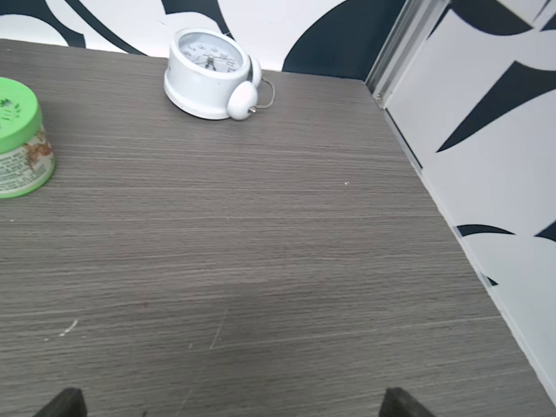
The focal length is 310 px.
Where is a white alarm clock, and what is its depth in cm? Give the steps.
Pixel: (207, 84)
Endpoints: (210, 119), (227, 36)
Size in pixels = √((227 − 210)² + (119 − 36)²) = 85 px
True size ≈ 9.1 cm
Depth = focal length × true size ÷ size in pixels = 310 × 9.1 ÷ 85 = 33.2 cm
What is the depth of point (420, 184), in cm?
34.6
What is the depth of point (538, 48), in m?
0.298
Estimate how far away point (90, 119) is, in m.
0.303
